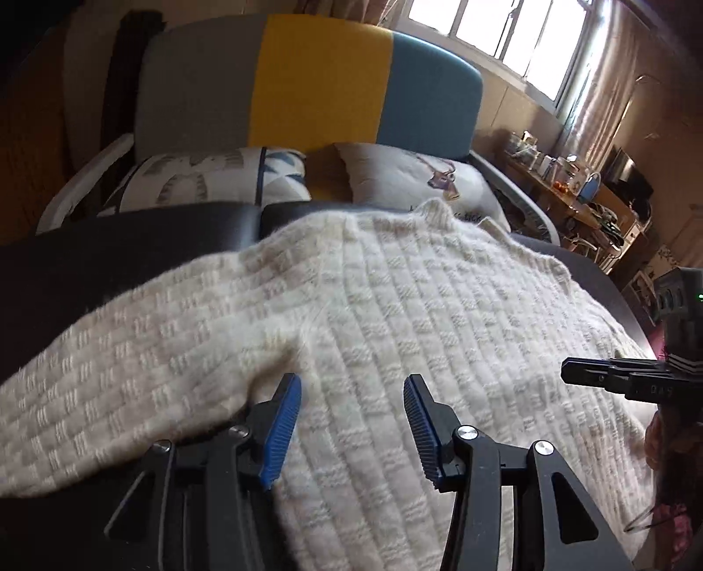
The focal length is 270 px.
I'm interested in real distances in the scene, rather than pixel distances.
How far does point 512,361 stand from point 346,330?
0.15 meters

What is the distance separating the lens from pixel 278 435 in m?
0.08

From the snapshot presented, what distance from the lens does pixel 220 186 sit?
46.3 cm

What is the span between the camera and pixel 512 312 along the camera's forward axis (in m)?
0.25

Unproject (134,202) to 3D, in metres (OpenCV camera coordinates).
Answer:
(-0.441, -0.215, 0.390)

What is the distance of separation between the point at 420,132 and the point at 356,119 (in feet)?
0.72

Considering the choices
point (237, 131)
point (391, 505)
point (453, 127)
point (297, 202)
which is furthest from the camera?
point (453, 127)

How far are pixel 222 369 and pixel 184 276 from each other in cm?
8.8

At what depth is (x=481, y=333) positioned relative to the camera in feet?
0.72

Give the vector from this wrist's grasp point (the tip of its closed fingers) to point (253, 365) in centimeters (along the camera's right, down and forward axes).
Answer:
(-5.6, 0.0, 2.0)

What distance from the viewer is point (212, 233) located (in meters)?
0.25

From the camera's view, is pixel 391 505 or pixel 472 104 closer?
pixel 391 505

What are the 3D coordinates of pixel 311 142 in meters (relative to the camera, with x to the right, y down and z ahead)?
(-0.112, -0.485, 0.679)

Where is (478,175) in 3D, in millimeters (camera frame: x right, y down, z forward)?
(425, -435, 743)

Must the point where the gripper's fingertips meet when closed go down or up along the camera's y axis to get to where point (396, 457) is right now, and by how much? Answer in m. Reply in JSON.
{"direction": "down", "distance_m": 0.051}

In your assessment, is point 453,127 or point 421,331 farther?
point 453,127

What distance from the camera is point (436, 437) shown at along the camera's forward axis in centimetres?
7.6

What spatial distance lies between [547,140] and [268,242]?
1764 millimetres

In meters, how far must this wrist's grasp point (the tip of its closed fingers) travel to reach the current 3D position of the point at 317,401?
0.03

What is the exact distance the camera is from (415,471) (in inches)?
5.18

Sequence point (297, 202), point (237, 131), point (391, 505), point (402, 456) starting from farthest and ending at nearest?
point (237, 131)
point (297, 202)
point (402, 456)
point (391, 505)

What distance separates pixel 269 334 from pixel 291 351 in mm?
18

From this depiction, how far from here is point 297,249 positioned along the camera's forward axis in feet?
0.69

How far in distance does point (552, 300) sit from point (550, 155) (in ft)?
5.11

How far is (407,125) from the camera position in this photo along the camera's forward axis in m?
0.70

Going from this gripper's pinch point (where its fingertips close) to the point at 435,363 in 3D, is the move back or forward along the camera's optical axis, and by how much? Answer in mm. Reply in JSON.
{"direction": "forward", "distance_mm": 56}
